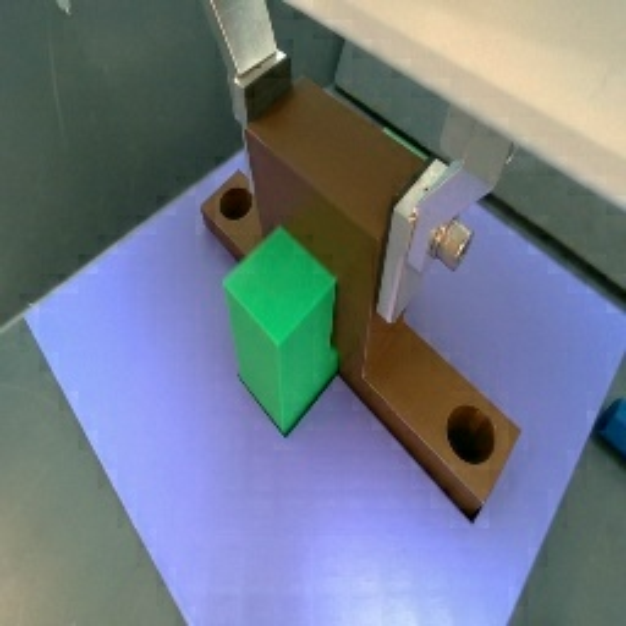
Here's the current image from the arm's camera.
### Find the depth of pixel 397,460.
~6.5 inches.

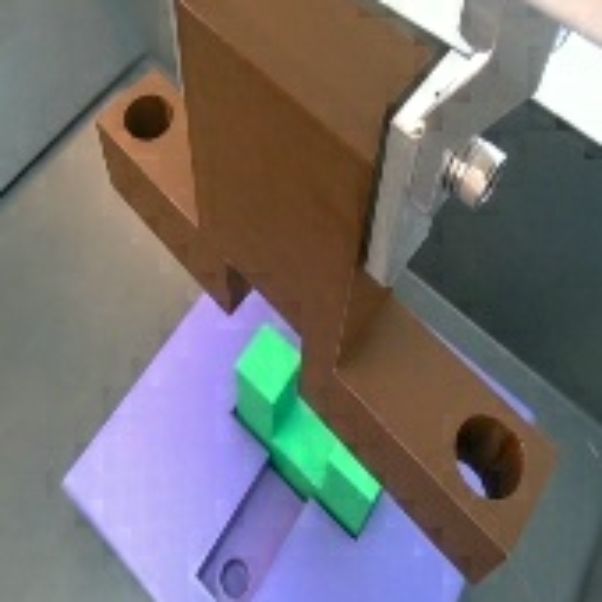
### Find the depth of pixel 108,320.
~18.0 inches.

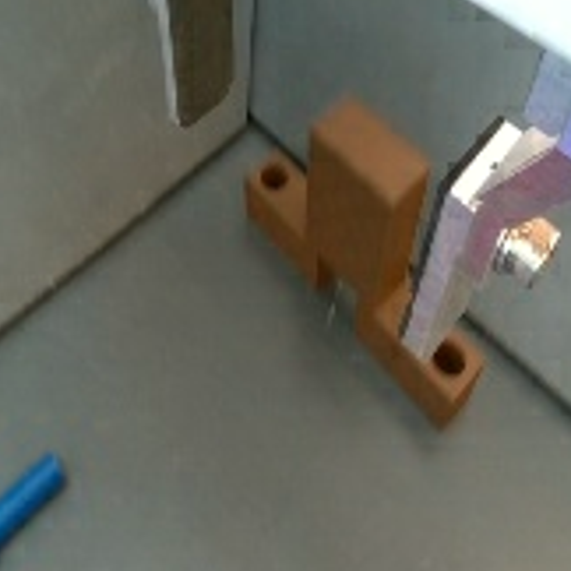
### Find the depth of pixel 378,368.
~13.6 inches.

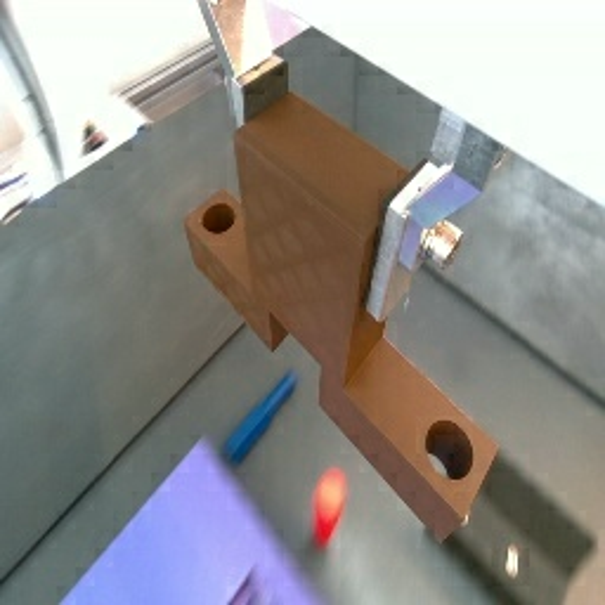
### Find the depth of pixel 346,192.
~4.8 inches.

